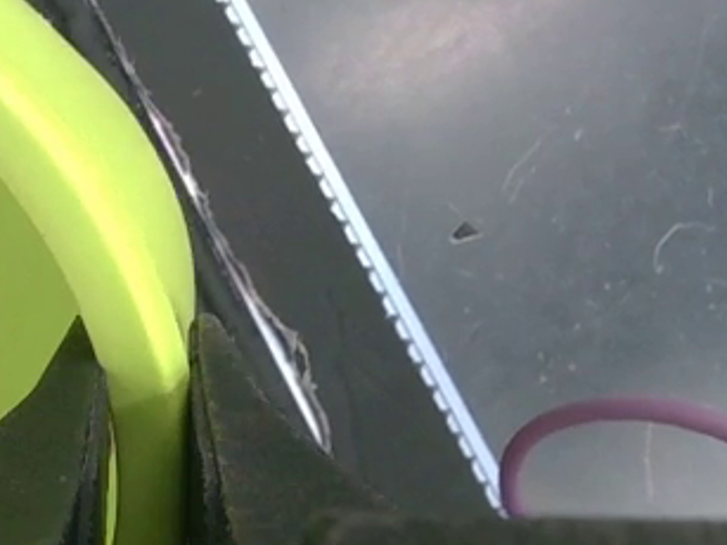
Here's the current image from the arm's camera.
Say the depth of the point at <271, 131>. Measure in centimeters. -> 42.8 centimetres.
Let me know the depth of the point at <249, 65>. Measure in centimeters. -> 43.2 centimetres.
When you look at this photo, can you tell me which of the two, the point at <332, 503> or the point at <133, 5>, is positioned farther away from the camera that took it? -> The point at <133, 5>.
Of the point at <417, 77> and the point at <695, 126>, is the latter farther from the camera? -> Yes.
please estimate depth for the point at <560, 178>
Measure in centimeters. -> 49.4 centimetres.
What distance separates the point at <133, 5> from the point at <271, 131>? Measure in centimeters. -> 7.8 centimetres.
